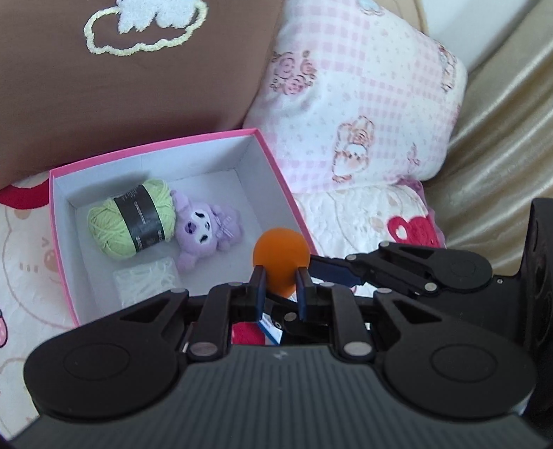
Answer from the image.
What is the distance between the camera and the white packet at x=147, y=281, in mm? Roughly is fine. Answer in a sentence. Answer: The depth is 293 mm.
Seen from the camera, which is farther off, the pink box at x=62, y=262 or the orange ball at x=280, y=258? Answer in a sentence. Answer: It would be the pink box.
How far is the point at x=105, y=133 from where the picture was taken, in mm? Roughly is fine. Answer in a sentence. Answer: The camera is 289 mm from the point at x=105, y=133.
